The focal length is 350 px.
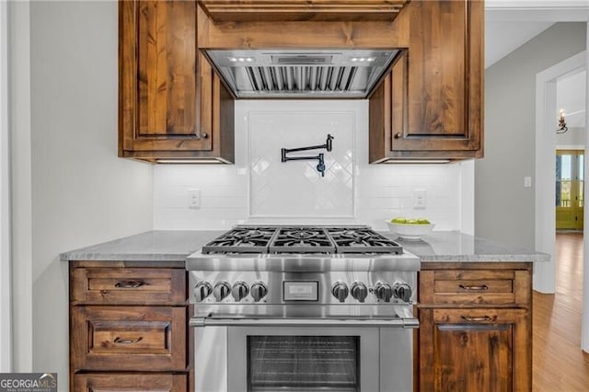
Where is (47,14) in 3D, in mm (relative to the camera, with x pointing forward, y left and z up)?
(1396, 989, 727)

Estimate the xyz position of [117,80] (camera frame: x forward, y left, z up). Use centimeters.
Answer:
(179, 91, 59)

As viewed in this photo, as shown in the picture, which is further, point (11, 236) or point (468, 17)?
point (468, 17)

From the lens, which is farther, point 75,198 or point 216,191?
point 216,191

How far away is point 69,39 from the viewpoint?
1.52 meters

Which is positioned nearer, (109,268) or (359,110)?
(109,268)

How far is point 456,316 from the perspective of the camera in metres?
1.44

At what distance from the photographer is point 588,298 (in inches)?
102

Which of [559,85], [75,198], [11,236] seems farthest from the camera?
[559,85]

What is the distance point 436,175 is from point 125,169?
1.83 meters

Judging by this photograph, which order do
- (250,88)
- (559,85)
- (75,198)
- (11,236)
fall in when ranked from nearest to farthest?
(11,236) < (75,198) < (250,88) < (559,85)

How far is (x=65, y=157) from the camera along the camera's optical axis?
4.90 feet

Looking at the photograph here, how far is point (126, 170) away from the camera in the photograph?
1915 millimetres

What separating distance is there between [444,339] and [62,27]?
2.07 meters

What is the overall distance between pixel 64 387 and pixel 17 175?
35.1 inches

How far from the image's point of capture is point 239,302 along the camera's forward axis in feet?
4.59

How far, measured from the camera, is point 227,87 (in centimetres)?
197

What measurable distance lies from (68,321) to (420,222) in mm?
1739

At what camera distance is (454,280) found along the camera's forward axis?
57.1 inches

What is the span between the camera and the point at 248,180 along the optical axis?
2.20 meters

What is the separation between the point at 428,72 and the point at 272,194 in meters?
1.11

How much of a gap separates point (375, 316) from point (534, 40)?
424 cm

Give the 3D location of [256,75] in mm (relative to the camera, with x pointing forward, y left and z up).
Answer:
(1875, 205, 645)
